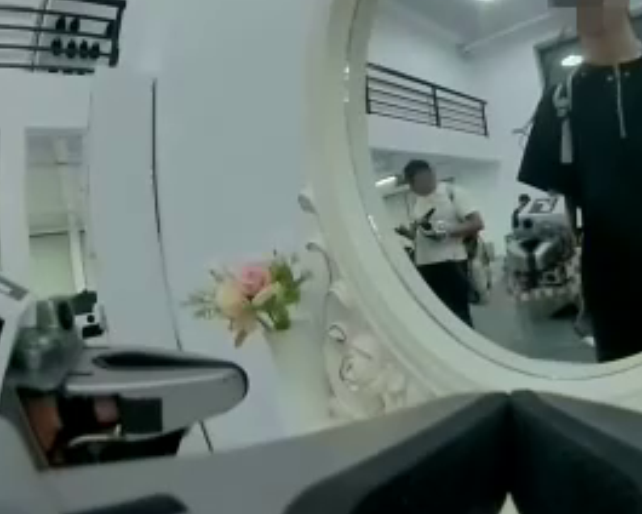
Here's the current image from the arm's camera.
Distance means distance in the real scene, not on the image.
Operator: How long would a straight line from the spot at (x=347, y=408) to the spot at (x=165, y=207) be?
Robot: I'd say 1107 mm.
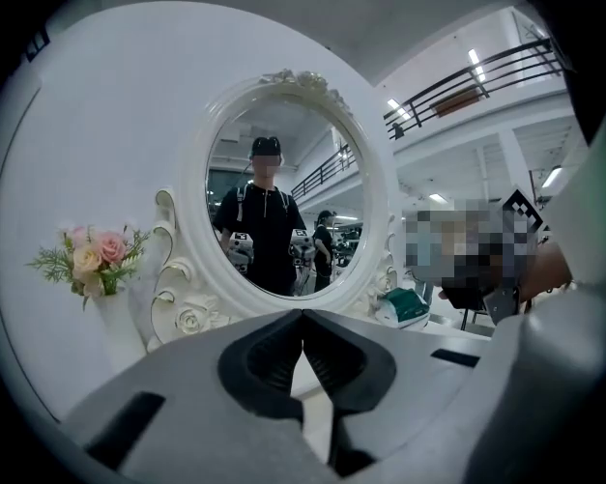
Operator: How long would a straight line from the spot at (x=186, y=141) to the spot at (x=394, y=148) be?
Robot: I'd say 3260 mm.
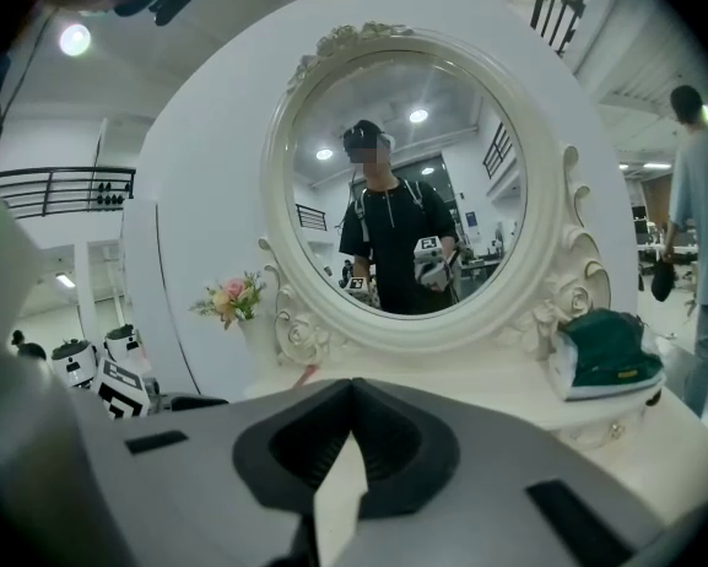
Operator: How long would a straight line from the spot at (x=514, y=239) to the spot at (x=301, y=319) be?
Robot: I'd say 422 mm.
